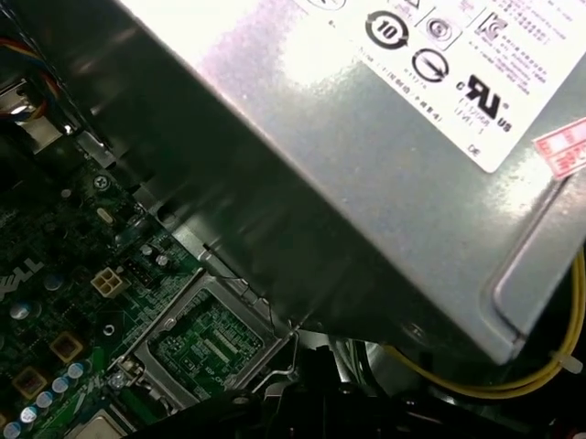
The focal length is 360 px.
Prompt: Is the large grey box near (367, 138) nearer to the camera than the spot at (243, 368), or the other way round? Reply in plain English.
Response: The large grey box near (367, 138), by the look of it.

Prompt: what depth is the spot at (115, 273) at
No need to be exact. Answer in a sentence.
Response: I'd estimate 0.16 m.

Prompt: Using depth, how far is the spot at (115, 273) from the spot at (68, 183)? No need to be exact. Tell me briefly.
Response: Around 0.05 m, point to point.

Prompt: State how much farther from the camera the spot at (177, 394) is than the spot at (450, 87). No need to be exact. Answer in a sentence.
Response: The spot at (177, 394) sits 0.11 m further back.

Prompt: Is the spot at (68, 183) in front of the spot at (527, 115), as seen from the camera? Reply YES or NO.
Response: NO.

